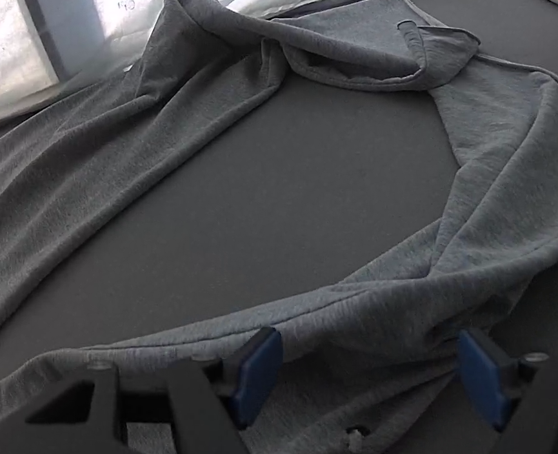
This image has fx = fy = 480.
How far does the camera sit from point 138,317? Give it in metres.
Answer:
About 0.288m from the camera.
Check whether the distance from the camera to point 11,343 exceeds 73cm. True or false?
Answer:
false
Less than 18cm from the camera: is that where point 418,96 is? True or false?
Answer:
false
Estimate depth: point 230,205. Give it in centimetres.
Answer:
33.4cm from the camera.
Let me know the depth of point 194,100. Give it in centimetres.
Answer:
It's 43.0cm away.
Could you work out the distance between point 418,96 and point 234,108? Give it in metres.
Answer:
Around 0.153m, point to point.
